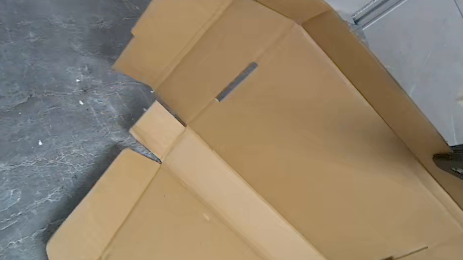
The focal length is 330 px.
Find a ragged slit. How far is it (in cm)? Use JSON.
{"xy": [248, 70], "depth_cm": 32.4}
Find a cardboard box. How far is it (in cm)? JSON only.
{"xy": [295, 192], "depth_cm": 39.2}
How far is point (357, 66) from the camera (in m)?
0.276
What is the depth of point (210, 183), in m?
0.397
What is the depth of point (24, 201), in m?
0.291
